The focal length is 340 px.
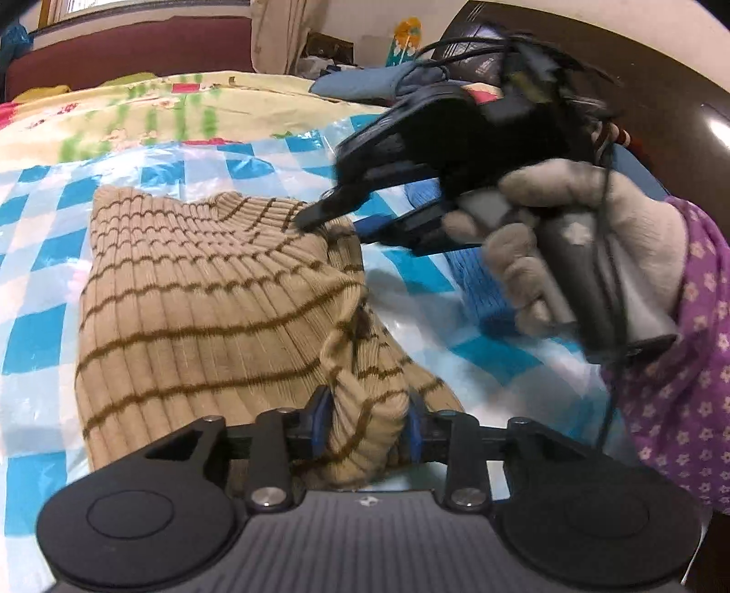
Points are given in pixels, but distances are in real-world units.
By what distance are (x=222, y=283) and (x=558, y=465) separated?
6.38 inches

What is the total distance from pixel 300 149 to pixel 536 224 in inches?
16.93

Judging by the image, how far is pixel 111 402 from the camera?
0.105 m

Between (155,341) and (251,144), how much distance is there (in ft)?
1.423

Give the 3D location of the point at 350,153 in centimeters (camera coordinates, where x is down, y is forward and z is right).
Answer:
(-8.6, 16.6, -1.0)

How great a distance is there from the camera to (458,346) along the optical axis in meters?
0.245

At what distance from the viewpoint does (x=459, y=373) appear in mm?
213

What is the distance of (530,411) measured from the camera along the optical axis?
191 mm

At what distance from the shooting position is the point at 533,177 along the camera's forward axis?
124mm

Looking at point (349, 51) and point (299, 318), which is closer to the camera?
point (299, 318)

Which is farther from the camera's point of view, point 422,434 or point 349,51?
point 349,51

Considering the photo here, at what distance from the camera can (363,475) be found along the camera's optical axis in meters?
0.134

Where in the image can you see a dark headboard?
(662, 91)

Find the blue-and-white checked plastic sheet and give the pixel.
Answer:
(41,256)

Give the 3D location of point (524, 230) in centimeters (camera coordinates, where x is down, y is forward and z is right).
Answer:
(-3.8, 13.6, 6.9)

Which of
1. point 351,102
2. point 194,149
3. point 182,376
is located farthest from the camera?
point 351,102

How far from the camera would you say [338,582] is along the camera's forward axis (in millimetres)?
39

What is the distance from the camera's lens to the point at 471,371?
0.218m

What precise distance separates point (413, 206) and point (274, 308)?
11.16 inches

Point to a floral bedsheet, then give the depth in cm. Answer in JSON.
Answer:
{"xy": [137, 114], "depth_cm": 39.8}
